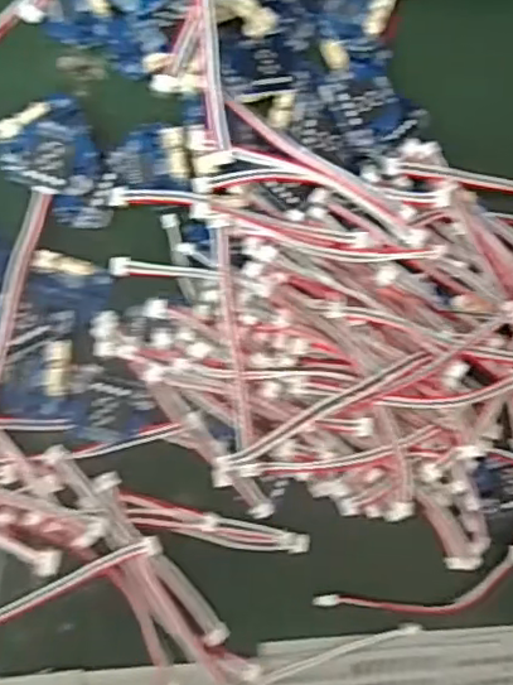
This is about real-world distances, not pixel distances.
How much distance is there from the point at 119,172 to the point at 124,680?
174 millimetres

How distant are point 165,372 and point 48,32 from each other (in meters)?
0.126

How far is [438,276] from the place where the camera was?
25.4 cm

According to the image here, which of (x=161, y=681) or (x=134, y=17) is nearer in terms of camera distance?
(x=134, y=17)

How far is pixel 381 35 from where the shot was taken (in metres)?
0.251

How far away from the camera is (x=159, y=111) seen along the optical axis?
0.257 m

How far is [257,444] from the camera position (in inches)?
10.00

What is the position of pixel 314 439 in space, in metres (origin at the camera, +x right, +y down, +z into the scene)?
(0.021, 0.033, 0.256)

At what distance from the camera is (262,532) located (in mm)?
265

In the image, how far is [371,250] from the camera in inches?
9.89

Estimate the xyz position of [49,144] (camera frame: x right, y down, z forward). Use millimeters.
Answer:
(-69, -67, 240)

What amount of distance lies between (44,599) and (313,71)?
8.02 inches

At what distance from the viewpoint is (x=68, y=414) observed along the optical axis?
257mm

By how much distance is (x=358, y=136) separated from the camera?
0.250 m

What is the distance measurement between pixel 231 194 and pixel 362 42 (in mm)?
74

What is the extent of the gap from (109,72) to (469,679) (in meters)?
0.259

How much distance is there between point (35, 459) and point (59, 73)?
0.437ft

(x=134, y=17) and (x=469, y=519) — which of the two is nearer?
(x=134, y=17)

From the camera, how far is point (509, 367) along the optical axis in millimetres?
264

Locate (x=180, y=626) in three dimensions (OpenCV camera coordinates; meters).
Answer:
(-0.025, 0.096, 0.265)
